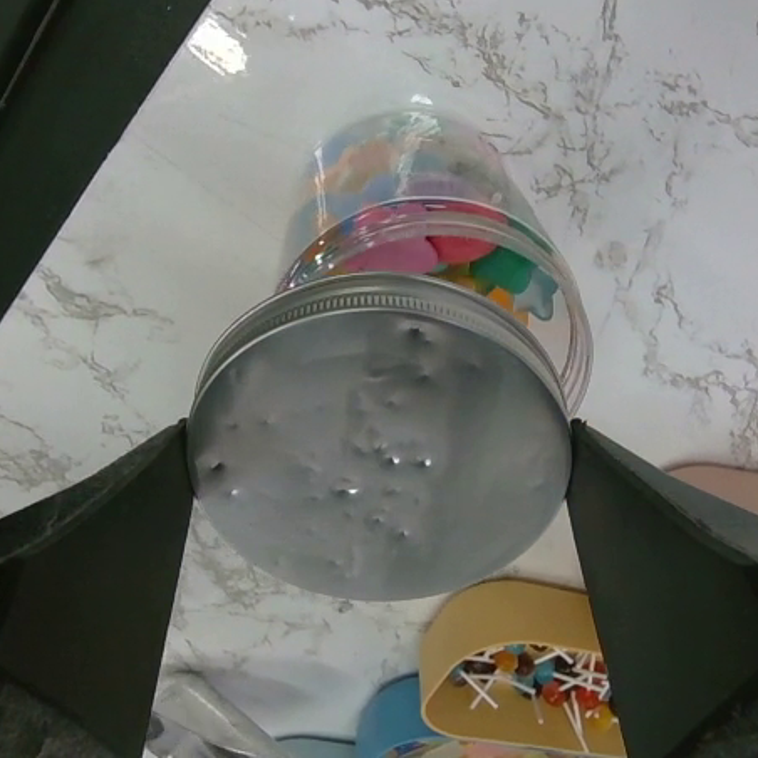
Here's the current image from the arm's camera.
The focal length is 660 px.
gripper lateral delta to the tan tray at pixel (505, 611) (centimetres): right: 6.4
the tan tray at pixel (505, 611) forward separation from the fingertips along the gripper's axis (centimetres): 4.1
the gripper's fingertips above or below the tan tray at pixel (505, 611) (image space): above
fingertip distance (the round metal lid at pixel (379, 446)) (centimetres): 1.1
